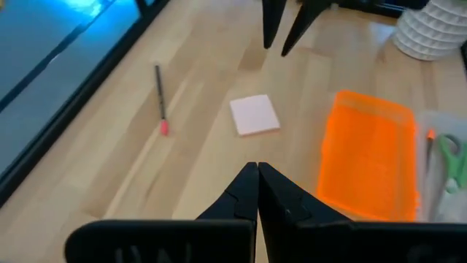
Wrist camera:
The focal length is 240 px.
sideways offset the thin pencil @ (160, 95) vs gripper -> 16 cm to the left
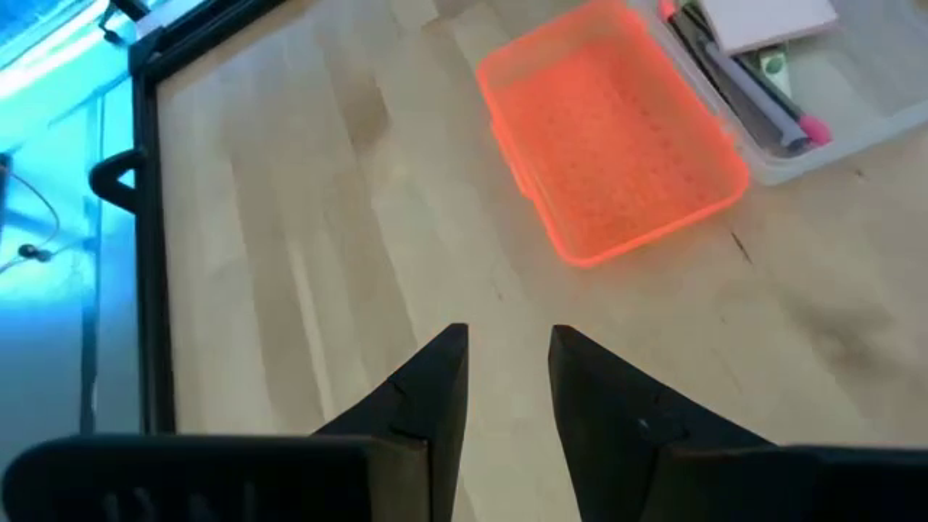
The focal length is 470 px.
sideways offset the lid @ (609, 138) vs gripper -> 10 cm to the right
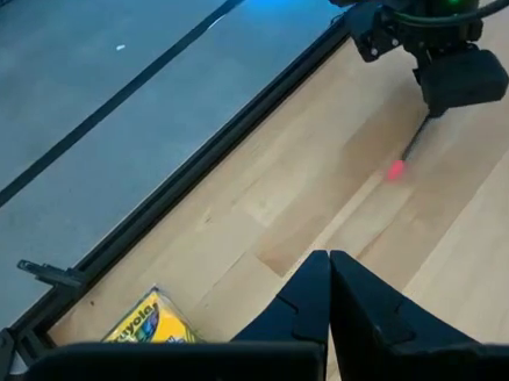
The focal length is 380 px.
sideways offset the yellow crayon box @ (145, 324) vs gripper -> 14 cm to the left
